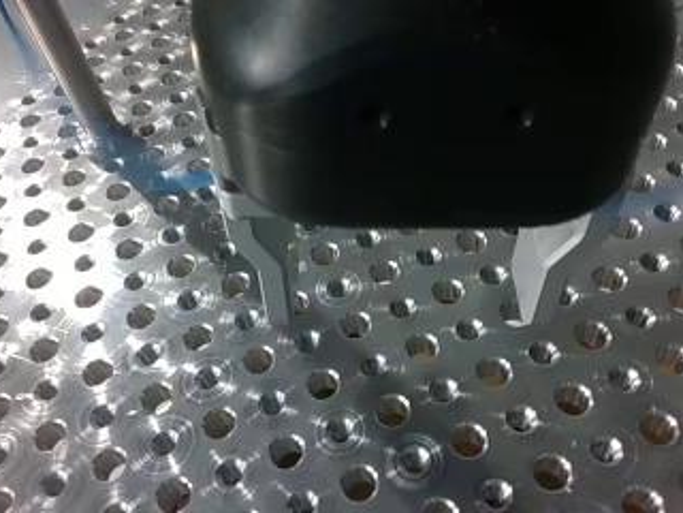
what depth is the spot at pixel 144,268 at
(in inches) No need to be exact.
8in
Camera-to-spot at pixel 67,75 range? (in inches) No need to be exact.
9in
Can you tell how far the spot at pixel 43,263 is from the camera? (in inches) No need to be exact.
8in
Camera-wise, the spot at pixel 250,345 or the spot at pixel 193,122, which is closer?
the spot at pixel 250,345
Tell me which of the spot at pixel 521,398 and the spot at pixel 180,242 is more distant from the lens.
the spot at pixel 180,242
